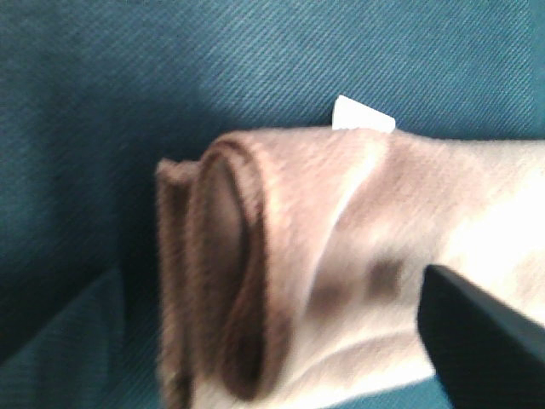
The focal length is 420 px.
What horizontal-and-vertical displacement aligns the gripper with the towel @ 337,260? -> 0.018m to the right and 0.014m up, roughly.
